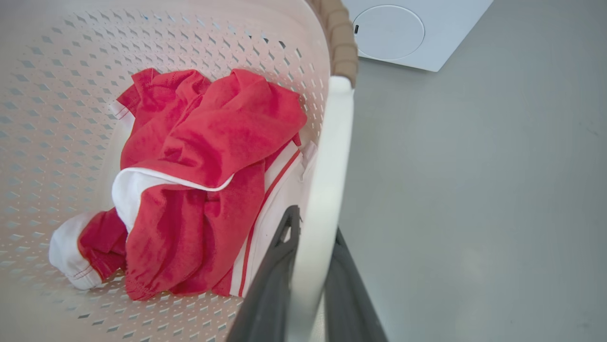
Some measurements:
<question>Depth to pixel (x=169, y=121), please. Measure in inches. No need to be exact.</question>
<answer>8 inches</answer>
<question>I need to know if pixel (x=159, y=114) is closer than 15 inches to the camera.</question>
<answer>Yes</answer>
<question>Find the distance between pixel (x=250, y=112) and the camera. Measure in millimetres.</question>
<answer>163 millimetres</answer>
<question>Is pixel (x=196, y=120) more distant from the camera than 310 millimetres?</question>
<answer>No</answer>
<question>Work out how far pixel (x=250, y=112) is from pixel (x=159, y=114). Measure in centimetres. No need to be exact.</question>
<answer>11 centimetres</answer>
